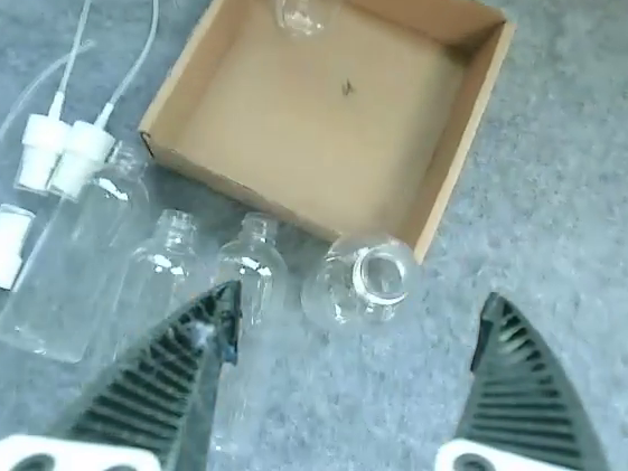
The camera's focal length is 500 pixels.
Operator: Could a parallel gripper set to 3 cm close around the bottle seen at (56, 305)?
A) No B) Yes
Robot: A)
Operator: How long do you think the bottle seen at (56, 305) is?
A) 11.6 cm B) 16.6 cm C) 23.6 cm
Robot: A)
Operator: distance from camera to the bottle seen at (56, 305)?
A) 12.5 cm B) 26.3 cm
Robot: B)
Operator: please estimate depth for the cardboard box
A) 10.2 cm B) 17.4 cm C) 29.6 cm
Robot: C)
